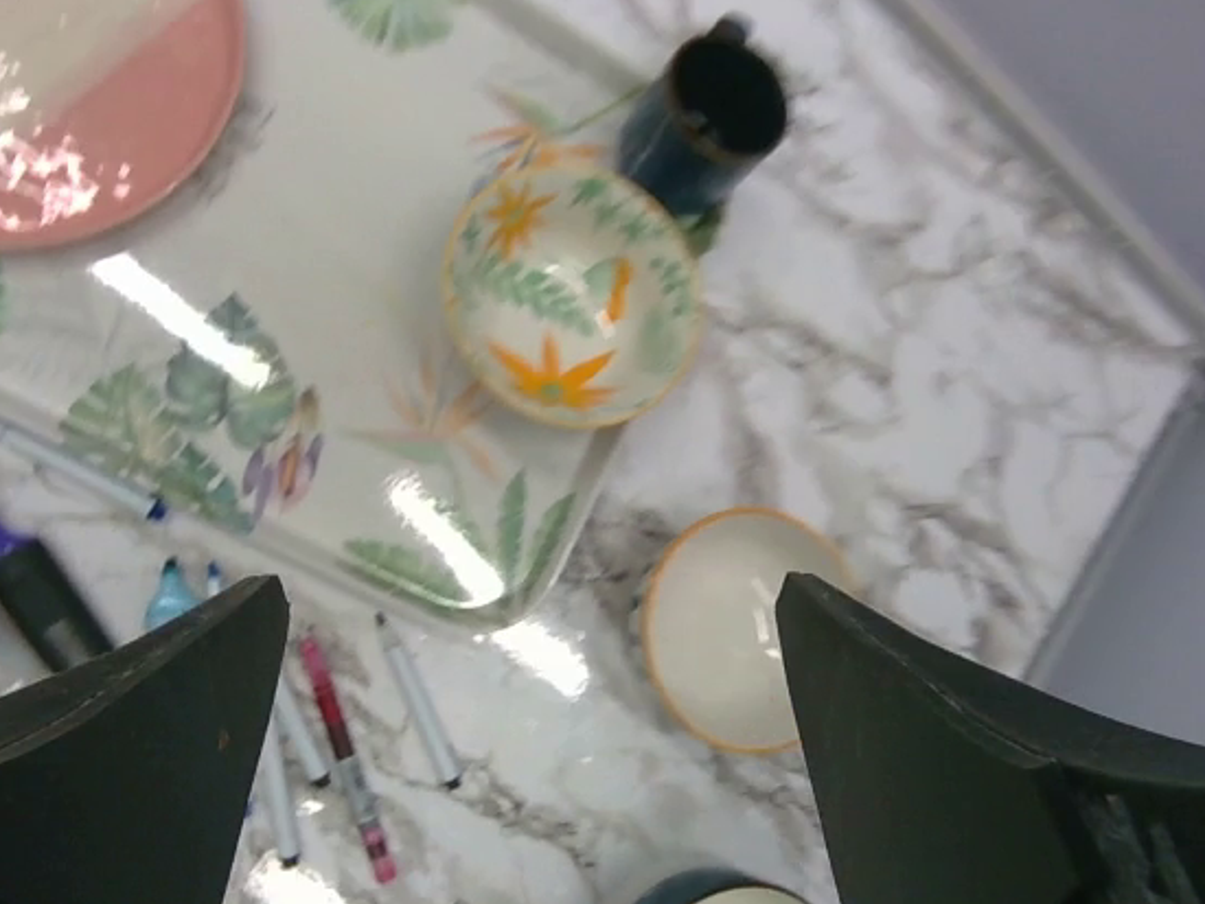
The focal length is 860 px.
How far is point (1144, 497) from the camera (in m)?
0.54
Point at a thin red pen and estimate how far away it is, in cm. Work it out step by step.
Position in the image: (362, 800)
Edges: (302, 638), (389, 881)
Size in the image = sqrt((389 - 302)^2 + (881 - 638)^2) = 258 px
Physical size: about 11.7 cm
Depth = focal length * physical size / size in the image = 860 * 11.7 / 258 = 39.0 cm
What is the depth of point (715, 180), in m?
0.41
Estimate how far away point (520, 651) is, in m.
0.42
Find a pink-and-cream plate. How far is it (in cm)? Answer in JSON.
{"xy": [44, 93], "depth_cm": 37.5}
